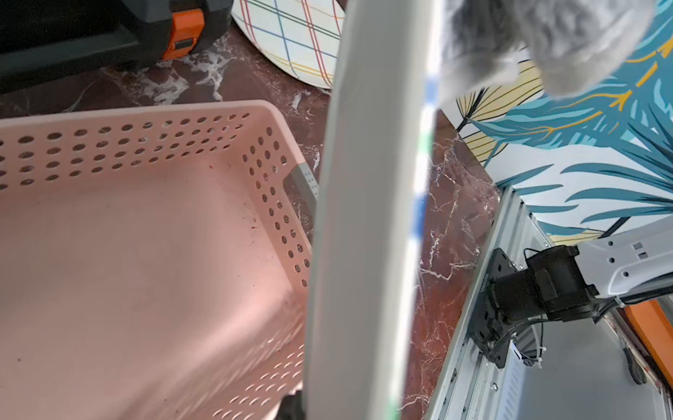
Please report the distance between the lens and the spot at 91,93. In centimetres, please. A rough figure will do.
32 cm
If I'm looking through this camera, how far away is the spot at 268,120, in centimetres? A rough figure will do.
34 cm
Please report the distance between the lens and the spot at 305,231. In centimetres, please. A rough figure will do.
34 cm
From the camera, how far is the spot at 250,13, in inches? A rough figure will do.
19 in
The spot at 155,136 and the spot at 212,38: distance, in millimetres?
166 mm
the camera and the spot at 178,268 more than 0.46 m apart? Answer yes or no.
No
